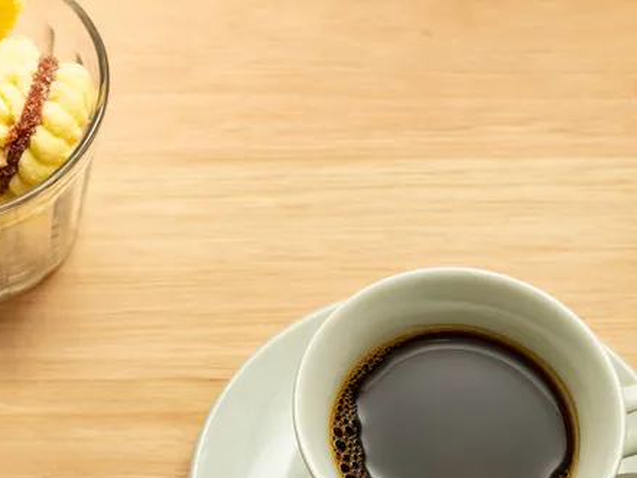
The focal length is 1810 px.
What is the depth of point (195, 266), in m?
0.555
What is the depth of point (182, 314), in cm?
54.6
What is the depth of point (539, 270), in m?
0.552
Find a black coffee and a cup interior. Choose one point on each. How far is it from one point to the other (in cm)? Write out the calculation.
Black coffee: pixel (455, 435), depth ≈ 49.0 cm
Cup interior: pixel (487, 315), depth ≈ 48.4 cm
Offset in the image plane ≈ 3.3 cm
Depth offset = 49.0 - 48.4 = 0.6 cm
Total distance = sqrt(offset in the image plane^2 + depth offset^2) = sqrt(3.3^2 + 0.6^2) = 3.4 cm
